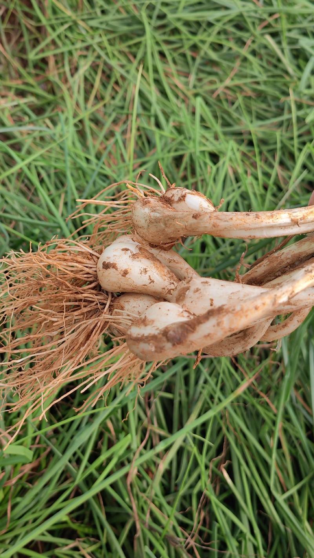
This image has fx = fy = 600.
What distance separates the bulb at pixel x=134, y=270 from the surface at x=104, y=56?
Roughly 0.166 m.

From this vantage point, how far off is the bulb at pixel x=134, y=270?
Roughly 0.226 m.

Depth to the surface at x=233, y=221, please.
Roughly 0.212 m.

